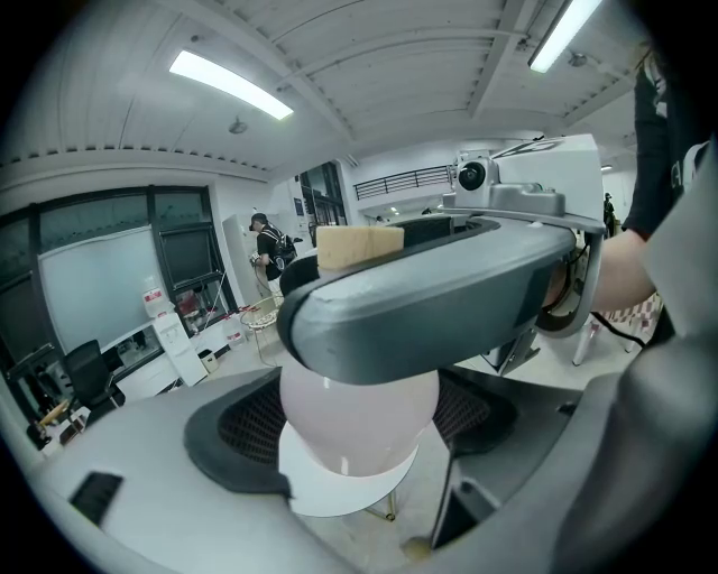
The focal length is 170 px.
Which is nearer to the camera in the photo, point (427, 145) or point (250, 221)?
point (250, 221)

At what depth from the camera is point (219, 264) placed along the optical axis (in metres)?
2.292

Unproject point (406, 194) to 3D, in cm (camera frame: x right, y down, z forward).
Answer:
(222.1, -430.9, 724.8)

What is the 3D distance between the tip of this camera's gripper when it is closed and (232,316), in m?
2.784

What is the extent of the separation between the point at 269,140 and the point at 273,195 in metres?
1.354

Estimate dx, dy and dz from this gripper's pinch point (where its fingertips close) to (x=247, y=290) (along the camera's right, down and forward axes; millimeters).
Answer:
(-1741, 28, 2227)

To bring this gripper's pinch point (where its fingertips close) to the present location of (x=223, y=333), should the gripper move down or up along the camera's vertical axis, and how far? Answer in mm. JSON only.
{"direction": "down", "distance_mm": 631}

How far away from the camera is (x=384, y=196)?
7529 millimetres

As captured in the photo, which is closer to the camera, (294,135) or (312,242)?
(294,135)

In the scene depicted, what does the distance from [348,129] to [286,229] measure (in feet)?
7.750

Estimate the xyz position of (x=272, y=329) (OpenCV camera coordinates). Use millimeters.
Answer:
(-1348, 671, 2396)

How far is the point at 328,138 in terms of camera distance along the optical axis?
226.6 centimetres

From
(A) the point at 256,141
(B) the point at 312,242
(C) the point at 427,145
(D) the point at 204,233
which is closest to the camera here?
(A) the point at 256,141

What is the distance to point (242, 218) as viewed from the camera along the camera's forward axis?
2069 millimetres

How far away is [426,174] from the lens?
263.38 inches

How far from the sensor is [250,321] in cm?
208.5

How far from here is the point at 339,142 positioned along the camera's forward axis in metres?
2.366

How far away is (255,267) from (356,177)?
7.349 m

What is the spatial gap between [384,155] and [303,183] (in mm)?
4677

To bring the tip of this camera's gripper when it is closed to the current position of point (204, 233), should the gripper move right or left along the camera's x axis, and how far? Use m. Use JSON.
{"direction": "left", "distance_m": 2.488}

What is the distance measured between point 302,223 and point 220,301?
2661 mm

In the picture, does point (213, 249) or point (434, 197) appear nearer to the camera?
point (213, 249)

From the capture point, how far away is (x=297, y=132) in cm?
193.1

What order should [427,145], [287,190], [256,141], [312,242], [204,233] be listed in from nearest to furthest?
[256,141] < [204,233] < [287,190] < [312,242] < [427,145]

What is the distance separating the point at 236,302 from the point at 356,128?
3523 millimetres

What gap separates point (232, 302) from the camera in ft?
8.090

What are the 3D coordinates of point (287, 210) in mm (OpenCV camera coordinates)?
(-1671, -1765, 3577)
